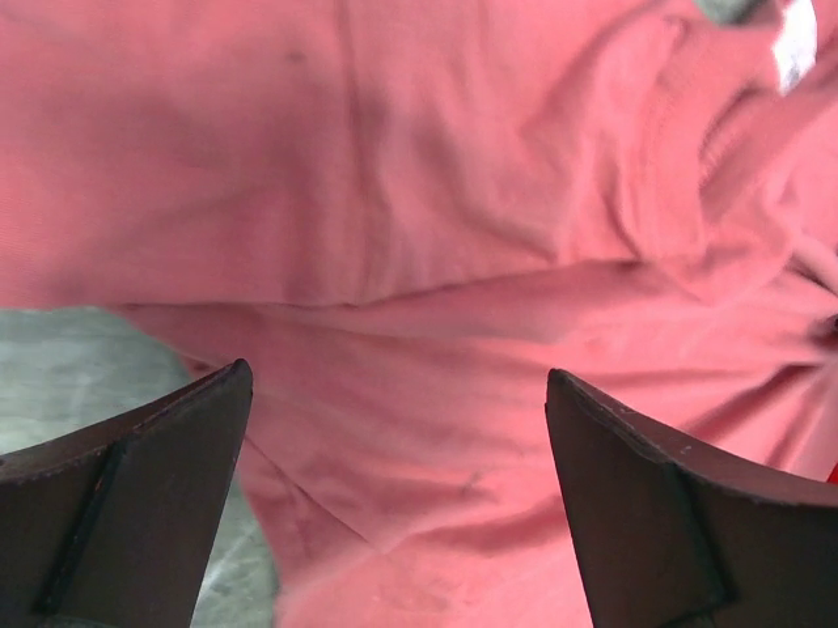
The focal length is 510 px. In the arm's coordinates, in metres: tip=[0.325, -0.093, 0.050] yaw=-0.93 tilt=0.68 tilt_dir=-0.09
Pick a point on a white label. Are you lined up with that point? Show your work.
White label: at (795, 46)
Going straight down, the gripper lands at: (349, 329)
Offset right in the image ≈ 0.209 m
Offset up in the image ≈ 0.099 m
Image right, in the arm's axes = (cos(yaw), sin(yaw)) = (cos(-0.93), sin(-0.93)) = (0.598, -0.802)
Image up, in the arm's axes = (-sin(yaw), cos(yaw)) = (0.802, 0.598)
Move = offset right × image right + offset up × image up = 0.209 × (0.598, -0.802) + 0.099 × (0.802, 0.598) = (0.204, -0.108) m
Goal = tip + move = (0.325, -0.093) + (0.204, -0.108) = (0.529, -0.201) m
Distance to move = √(0.204² + (-0.108)²) = 0.231 m
Lined up (within 0.02 m)? 0.231 ≥ 0.02, so no
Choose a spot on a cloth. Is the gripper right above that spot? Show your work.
Cloth: at (411, 206)
Going straight down, the gripper lands at: (349, 329)
Offset right in the image ≈ 0.023 m
Offset up in the image ≈ 0.041 m
Image right, in the arm's axes = (cos(yaw), sin(yaw)) = (cos(-0.93), sin(-0.93)) = (0.598, -0.802)
Image up, in the arm's axes = (-sin(yaw), cos(yaw)) = (0.802, 0.598)
Move = offset right × image right + offset up × image up = 0.023 × (0.598, -0.802) + 0.041 × (0.802, 0.598) = (0.047, 0.006) m
Goal = tip + move = (0.325, -0.093) + (0.047, 0.006) = (0.372, -0.087) m
Distance to move = √(0.047² + 0.006²) = 0.047 m
Lined up (within 0.02 m)? 0.047 ≥ 0.02, so no
